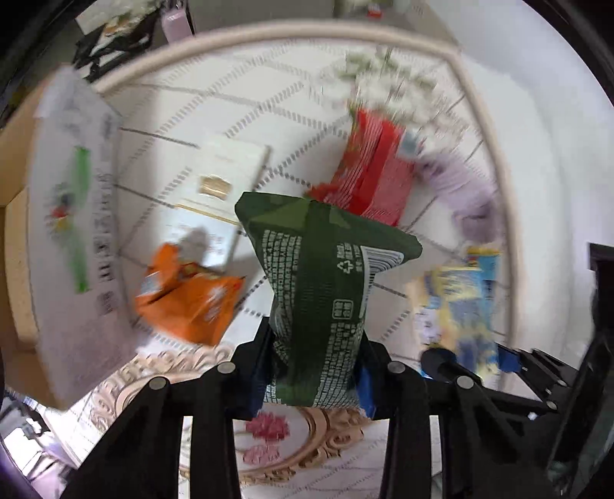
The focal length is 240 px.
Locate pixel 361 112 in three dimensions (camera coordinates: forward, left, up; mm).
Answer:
(178, -47, 134)

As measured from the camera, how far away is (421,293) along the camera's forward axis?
0.638ft

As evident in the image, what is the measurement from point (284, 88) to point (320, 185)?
10.0cm

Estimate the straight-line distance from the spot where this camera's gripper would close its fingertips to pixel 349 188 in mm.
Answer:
108

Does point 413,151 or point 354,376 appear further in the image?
point 413,151

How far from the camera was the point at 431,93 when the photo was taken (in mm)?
189

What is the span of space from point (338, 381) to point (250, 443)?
181mm

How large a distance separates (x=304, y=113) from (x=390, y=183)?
0.312ft

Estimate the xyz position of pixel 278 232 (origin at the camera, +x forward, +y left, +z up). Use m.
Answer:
(0.085, 0.011, 0.010)

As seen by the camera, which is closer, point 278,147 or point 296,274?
point 296,274

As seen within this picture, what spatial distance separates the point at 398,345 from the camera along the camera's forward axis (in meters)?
0.20

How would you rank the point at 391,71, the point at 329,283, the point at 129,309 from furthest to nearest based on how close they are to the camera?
the point at 391,71
the point at 129,309
the point at 329,283

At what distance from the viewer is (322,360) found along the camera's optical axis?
3.28 inches

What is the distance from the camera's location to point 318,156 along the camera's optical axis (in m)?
0.18

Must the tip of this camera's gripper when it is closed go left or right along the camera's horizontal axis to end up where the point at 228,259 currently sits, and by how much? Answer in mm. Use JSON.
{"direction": "left", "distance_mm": 60}

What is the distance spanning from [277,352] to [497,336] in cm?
28.7

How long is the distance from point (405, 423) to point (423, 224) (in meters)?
0.18

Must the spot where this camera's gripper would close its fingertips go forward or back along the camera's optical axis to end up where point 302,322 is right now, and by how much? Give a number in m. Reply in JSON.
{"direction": "back", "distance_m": 0.050}

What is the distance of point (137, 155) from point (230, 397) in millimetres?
210

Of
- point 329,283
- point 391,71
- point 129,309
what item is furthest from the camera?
point 391,71

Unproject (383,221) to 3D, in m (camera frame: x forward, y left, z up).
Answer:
(0.185, -0.061, 0.033)

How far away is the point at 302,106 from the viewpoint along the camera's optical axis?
0.17m

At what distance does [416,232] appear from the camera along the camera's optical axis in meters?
0.19

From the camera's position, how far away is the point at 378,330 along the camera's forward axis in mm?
191

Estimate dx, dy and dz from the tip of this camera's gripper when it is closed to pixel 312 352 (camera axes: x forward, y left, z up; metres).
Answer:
(-0.048, -0.001, 0.001)

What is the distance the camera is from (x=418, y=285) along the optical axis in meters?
0.20

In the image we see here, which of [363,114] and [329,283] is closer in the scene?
[329,283]
